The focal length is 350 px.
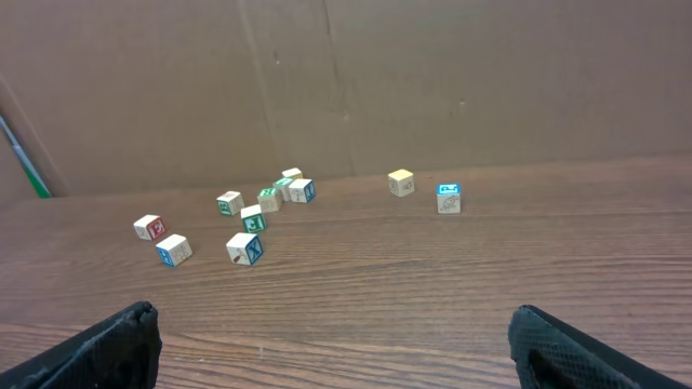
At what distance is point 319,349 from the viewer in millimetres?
315

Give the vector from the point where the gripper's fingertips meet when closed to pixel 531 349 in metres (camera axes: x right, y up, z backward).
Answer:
(0.046, -0.004, 0.010)

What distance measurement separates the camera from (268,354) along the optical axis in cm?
32.0

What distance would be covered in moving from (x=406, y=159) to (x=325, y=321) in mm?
362

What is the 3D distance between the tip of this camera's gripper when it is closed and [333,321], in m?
0.265

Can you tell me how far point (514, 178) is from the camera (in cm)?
54.0

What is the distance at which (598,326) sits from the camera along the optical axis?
28.5cm

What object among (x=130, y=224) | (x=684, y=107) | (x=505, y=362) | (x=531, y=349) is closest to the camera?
(x=531, y=349)

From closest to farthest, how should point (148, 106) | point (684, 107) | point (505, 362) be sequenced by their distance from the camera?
1. point (505, 362)
2. point (684, 107)
3. point (148, 106)

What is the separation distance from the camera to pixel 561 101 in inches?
20.79

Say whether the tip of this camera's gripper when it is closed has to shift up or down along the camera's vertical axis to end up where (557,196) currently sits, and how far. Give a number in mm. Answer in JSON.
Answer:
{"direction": "up", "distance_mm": 30}

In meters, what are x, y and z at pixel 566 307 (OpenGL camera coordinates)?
(0.198, -0.102, -0.308)

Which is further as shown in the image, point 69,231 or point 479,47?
point 69,231

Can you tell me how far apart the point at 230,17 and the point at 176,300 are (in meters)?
0.454

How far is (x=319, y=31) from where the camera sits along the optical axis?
22.07 inches

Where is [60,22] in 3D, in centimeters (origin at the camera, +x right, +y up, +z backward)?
(-55.3, 33.4, -68.0)

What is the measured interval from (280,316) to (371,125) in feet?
1.210

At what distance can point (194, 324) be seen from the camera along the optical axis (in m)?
0.373

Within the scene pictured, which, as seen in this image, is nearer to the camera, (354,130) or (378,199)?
(378,199)

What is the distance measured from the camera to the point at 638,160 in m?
0.519

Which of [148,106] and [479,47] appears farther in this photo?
[148,106]

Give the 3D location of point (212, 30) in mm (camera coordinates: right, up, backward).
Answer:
(-225, 280, -603)

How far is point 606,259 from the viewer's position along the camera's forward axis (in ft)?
1.150

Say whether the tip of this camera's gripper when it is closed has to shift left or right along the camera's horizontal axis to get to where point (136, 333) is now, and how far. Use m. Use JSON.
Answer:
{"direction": "left", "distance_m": 0.050}

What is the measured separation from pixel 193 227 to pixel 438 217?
396 millimetres

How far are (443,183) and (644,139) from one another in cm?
30.5

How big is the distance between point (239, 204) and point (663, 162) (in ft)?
2.136
